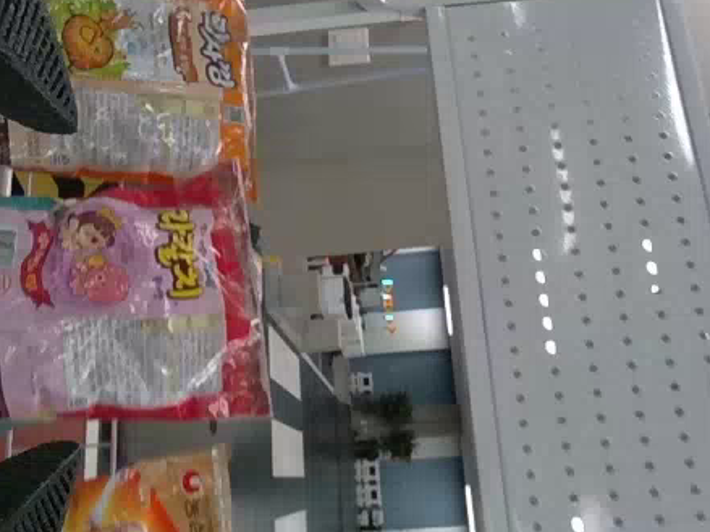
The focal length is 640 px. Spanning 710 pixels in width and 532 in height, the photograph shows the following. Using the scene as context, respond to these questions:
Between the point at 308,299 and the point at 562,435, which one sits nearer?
the point at 562,435

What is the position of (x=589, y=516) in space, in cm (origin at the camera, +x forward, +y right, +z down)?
(39.8, 14.6, 15.7)

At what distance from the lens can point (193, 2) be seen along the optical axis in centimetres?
46.7

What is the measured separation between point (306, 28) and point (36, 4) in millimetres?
409

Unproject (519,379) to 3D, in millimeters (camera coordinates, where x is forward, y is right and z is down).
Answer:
(424, 109, 75)

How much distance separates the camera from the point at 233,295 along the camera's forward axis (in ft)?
1.42

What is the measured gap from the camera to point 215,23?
1.550 ft

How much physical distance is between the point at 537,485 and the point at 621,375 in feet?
0.30

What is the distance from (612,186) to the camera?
1.500 ft

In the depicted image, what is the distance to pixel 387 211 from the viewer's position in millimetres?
2148

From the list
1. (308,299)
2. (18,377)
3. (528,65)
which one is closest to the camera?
(18,377)

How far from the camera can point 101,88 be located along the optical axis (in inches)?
16.96

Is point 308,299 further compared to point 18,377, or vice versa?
point 308,299

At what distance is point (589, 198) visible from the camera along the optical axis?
45.6 centimetres

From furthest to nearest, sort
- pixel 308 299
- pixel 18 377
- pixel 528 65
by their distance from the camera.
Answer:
1. pixel 308 299
2. pixel 528 65
3. pixel 18 377

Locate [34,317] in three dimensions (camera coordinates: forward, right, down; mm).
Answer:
(366, -189, 31)

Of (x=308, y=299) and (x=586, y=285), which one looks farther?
(x=308, y=299)

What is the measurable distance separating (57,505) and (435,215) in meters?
2.10

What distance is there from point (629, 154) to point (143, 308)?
35.2cm

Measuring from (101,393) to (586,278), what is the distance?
1.070 feet

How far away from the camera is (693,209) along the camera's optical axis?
45.1 centimetres

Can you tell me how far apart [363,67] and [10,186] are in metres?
1.43

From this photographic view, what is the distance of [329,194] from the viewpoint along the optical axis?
6.550ft
